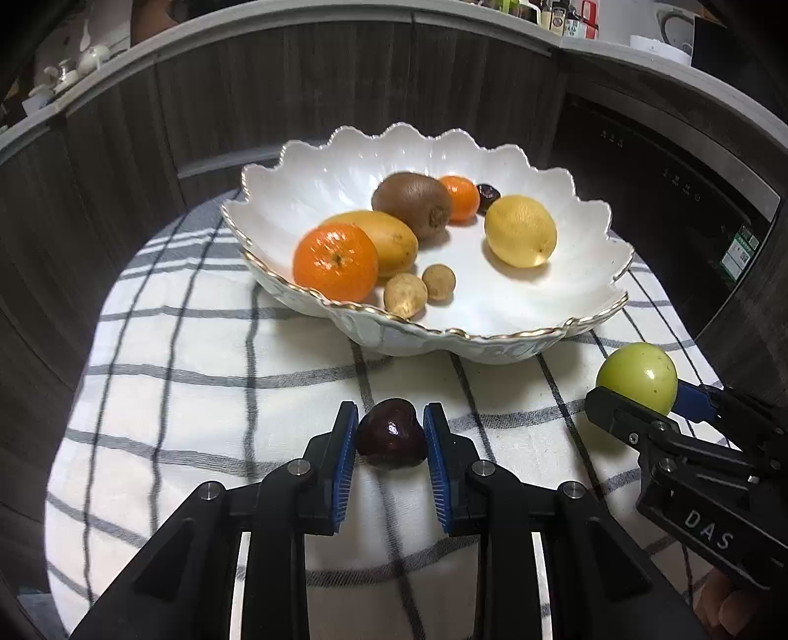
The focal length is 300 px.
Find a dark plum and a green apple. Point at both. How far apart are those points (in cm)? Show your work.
Dark plum: pixel (389, 436), depth ≈ 10.4 cm
Green apple: pixel (639, 372), depth ≈ 10.6 cm
Gap across the image ≈ 11.8 cm
Depth gap = 10.6 − 10.4 = 0.2 cm
Total distance = √(gap across the image² + depth gap²) = √(11.8² + 0.2²) = 11.8 cm
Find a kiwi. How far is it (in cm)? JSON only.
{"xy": [414, 198], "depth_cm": 19.7}
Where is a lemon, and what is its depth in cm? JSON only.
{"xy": [521, 232], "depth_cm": 18.5}
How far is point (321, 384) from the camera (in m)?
0.158
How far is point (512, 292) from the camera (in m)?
0.204
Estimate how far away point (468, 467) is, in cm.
8.1
